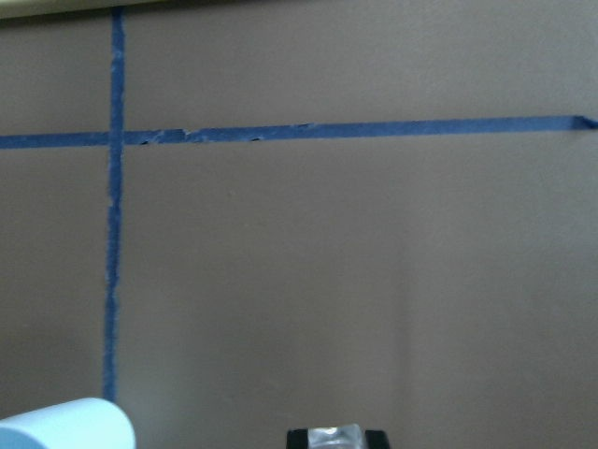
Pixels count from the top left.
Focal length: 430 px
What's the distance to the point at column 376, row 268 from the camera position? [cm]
Approx. 27.7 centimetres
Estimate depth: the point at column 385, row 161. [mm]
Approx. 284 millimetres
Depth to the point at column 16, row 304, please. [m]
Approx. 0.292 metres
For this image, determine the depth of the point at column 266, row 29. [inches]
Approx. 11.8 inches
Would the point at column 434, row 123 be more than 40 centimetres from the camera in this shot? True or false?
False
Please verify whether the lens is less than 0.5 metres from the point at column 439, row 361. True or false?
True
